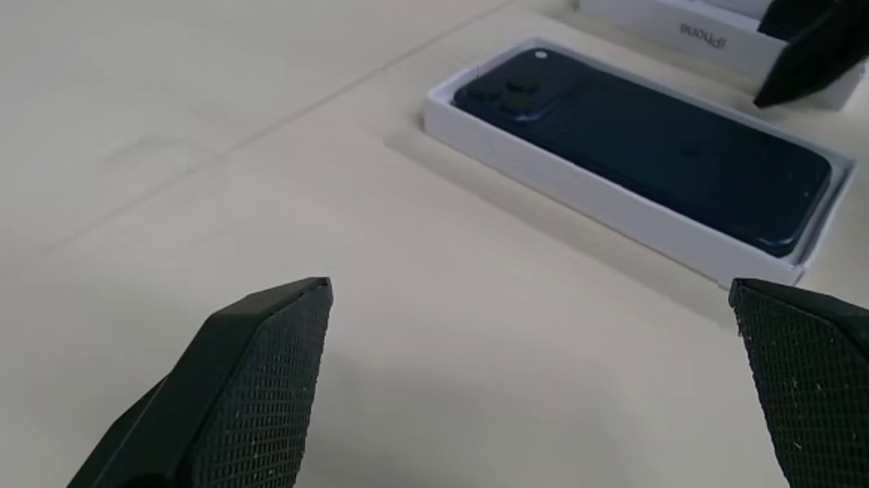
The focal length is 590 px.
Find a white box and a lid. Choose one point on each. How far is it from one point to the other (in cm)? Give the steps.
White box: at (593, 189), depth ≈ 24.0 cm
Lid: at (676, 12), depth ≈ 36.5 cm
Difference across the image ≈ 14.4 cm
Depth difference = 36.5 − 24.0 = 12.5 cm
Straight-line distance = √(difference across the image² + depth difference²) = √(14.4² + 12.5²) = 19.1 cm
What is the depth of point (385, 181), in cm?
26.5
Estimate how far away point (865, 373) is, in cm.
6.8
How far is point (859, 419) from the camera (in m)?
0.068
